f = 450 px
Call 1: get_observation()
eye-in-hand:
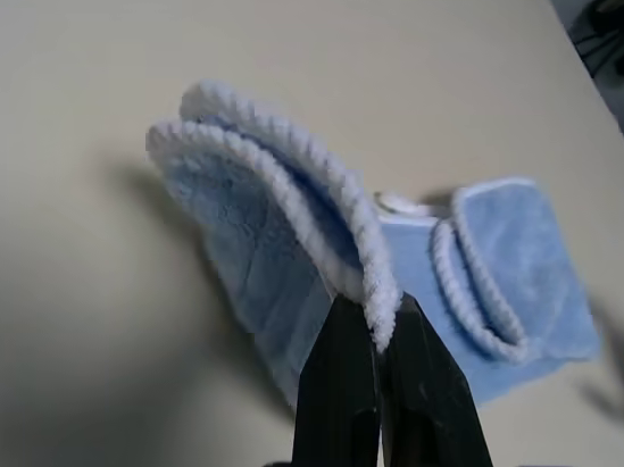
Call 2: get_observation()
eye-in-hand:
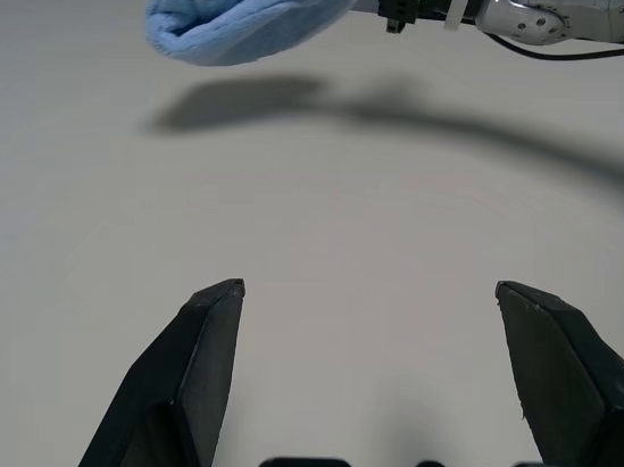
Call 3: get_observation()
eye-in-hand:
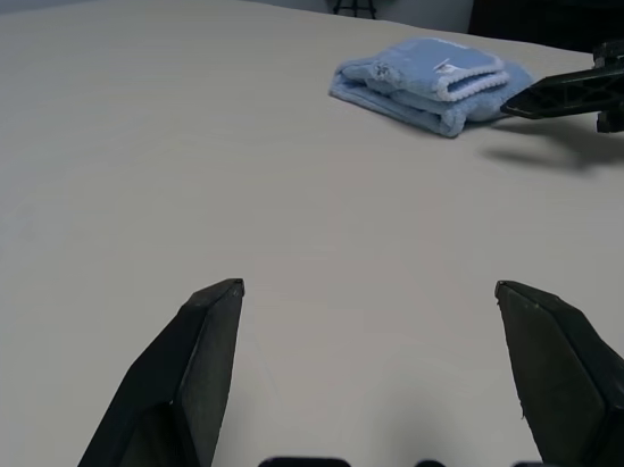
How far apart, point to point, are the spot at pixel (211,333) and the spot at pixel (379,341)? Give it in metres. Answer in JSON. {"answer_m": 0.136}
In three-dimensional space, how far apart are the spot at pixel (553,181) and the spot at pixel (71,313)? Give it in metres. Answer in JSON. {"answer_m": 0.341}
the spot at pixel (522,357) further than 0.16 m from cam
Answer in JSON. {"answer": false}
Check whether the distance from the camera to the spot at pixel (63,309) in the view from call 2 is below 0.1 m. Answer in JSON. {"answer": false}
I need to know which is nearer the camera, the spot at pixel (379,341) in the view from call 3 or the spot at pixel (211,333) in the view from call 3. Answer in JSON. {"answer": "spot at pixel (211,333) in the view from call 3"}
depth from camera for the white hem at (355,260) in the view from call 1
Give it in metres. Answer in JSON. {"answer_m": 0.112}
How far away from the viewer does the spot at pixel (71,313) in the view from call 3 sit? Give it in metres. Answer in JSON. {"answer_m": 0.231}
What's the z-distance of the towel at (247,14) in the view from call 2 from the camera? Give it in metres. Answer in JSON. {"answer_m": 0.306}
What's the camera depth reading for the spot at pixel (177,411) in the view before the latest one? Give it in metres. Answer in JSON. {"answer_m": 0.074}
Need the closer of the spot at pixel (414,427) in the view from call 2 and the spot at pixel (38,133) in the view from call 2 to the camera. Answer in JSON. {"answer": "spot at pixel (414,427) in the view from call 2"}
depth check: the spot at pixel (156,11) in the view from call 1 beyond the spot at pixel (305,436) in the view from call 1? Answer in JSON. {"answer": true}
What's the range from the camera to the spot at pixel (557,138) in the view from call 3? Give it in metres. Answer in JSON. {"answer_m": 0.411}
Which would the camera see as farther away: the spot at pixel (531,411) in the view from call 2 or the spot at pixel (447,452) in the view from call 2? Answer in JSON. {"answer": "spot at pixel (447,452) in the view from call 2"}
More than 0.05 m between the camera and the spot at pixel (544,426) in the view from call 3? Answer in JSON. {"answer": true}
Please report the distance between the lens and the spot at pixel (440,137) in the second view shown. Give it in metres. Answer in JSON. {"answer_m": 0.364}
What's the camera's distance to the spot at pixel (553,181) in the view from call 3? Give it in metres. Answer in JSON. {"answer_m": 0.344}
